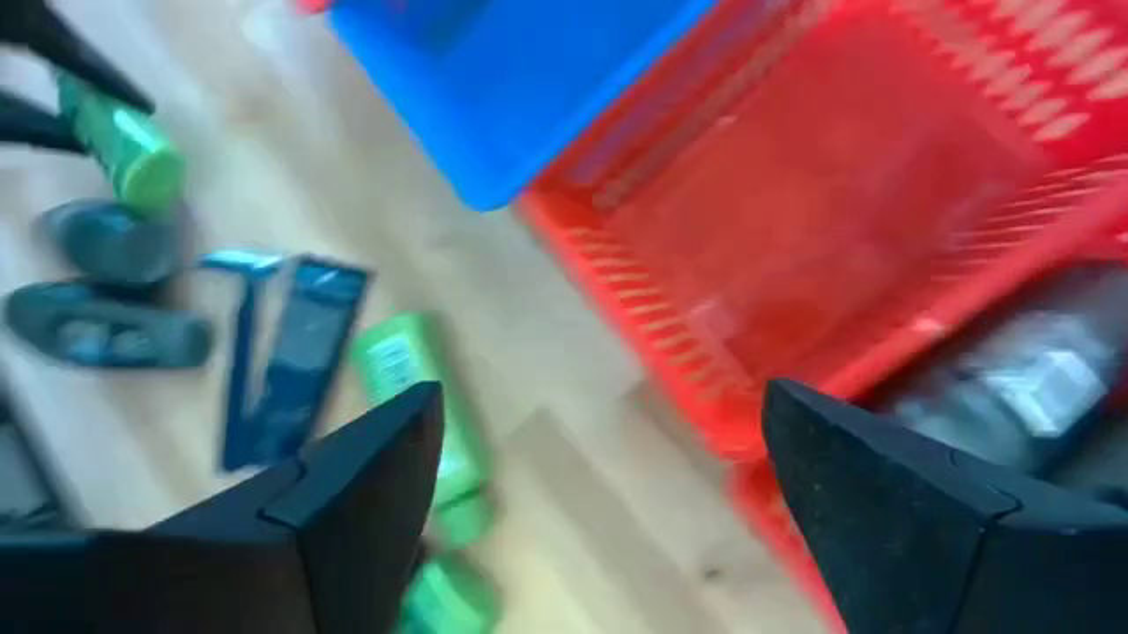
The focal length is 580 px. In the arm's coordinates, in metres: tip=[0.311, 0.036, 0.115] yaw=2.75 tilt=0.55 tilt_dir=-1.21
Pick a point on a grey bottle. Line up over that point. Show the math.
Grey bottle: pixel (1040, 377)
Going straight down, the gripper lands at: (685, 384)
Error right in the picture ≈ 0.095 m
Error up in the picture ≈ 0.003 m
Picture right, in the arm's axes = (cos(yaw), sin(yaw)) = (cos(2.75), sin(2.75)) = (-0.924, 0.382)
Picture up, in the arm's axes = (-sin(yaw), cos(yaw)) = (-0.382, -0.924)
Move = error right * picture right + error up * picture up = 0.095 * (-0.924, 0.382) + 0.003 * (-0.382, -0.924) = (-0.089, 0.034) m
New position = tip + move = (0.311, 0.036) + (-0.089, 0.034) = (0.222, 0.070) m
Length of the move = sqrt((-0.089)^2 + 0.034^2) = 0.095 m
Lined up already (within 0.02 m)? 0.095 >= 0.02, so no
